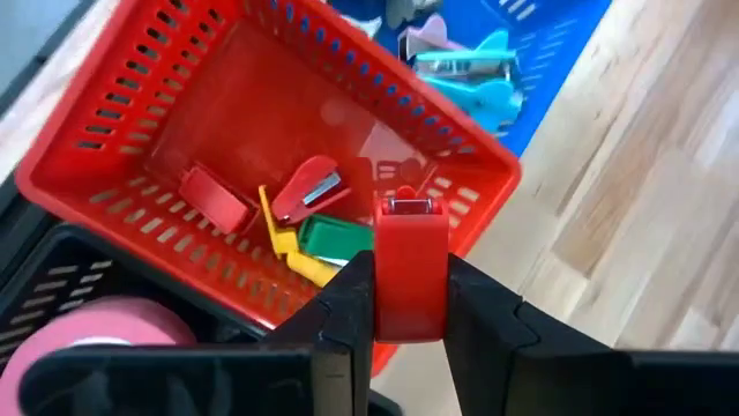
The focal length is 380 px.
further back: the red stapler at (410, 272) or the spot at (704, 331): the spot at (704, 331)
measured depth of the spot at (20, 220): 15 cm
